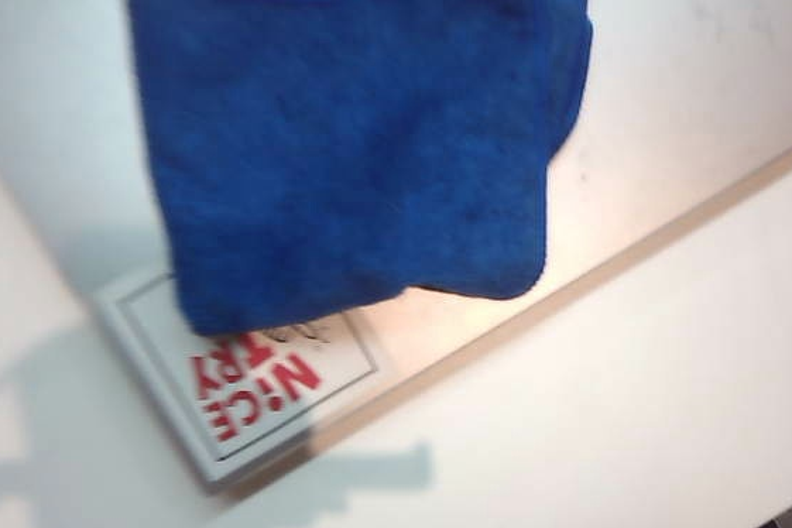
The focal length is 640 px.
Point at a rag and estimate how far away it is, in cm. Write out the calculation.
Pixel: (349, 133)
Opposite edges: (148, 162), (578, 113)
Apparent size = √((578 - 148)² + (162 - 113)²) = 433 px
Actual size ≈ 16.4 cm
Depth = focal length × actual size / apparent size = 640 × 16.4 / 433 = 24.2 cm
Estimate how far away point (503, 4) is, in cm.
23.3
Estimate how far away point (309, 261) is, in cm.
23.1
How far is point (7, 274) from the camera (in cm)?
28.6
